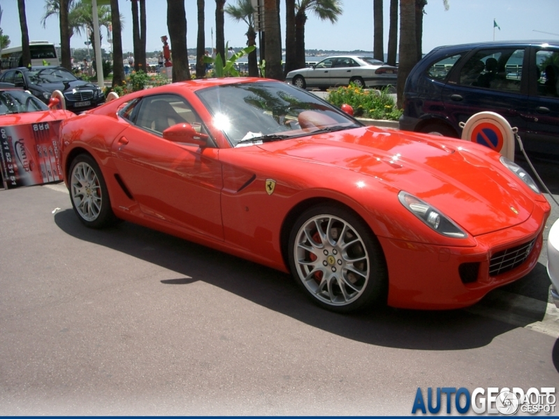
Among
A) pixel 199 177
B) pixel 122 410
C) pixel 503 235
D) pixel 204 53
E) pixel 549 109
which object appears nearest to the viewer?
pixel 122 410

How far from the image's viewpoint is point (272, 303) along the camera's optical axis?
416cm

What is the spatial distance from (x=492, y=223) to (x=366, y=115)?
899 centimetres

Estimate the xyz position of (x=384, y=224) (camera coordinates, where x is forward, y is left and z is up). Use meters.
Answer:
(3.52, -0.60, -0.09)

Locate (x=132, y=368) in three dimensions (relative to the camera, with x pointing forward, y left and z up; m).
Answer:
(3.36, 0.80, -0.86)

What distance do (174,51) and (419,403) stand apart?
1598 cm

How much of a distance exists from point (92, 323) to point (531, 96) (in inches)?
222

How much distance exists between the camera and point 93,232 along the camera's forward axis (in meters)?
5.97

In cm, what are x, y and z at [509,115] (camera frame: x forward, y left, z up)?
(732, -272, 112)

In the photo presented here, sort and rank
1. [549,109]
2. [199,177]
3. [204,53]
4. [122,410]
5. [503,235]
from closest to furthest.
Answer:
[122,410] < [503,235] < [199,177] < [549,109] < [204,53]

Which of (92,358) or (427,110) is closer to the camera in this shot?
(92,358)

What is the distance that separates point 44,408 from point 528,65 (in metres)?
6.42

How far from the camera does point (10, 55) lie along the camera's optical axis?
41219mm

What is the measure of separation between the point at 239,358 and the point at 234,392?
35cm

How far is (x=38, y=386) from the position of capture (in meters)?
3.22

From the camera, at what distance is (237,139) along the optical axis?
4617 mm

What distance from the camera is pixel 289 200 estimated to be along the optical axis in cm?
397

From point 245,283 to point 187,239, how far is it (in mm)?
680

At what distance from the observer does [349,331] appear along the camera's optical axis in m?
3.69

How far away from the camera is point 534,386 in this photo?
3.04 meters

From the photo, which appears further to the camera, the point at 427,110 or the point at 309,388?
the point at 427,110

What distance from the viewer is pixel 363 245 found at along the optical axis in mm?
3639

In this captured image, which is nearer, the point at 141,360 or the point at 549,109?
the point at 141,360
